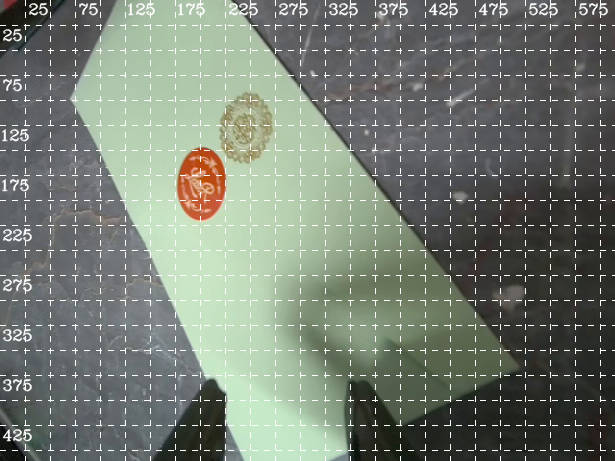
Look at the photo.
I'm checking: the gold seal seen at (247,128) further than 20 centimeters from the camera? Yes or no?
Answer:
no
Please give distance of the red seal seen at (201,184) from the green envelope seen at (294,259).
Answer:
5.6 centimeters
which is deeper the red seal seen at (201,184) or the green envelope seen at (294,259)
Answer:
the red seal
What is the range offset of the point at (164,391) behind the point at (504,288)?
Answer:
7.2 centimeters
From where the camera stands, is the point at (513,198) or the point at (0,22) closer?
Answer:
the point at (513,198)
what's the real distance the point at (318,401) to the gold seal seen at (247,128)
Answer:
10.0 centimeters
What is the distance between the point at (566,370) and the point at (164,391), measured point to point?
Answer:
16.1 centimeters
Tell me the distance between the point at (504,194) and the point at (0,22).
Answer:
20.5 centimeters
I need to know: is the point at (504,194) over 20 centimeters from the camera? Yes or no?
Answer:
no
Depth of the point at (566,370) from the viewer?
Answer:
8.6 centimeters
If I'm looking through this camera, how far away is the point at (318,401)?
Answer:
12.0 centimeters
